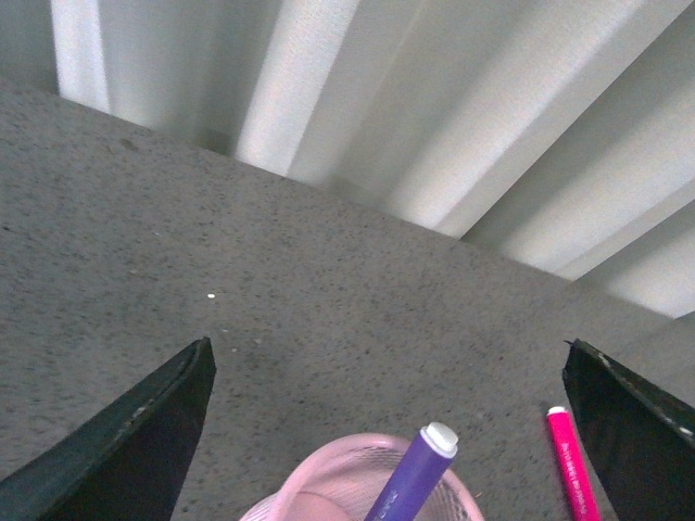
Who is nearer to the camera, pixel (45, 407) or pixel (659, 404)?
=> pixel (659, 404)
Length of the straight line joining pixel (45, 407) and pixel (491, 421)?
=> 28.2 centimeters
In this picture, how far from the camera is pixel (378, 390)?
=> 29.5 centimeters
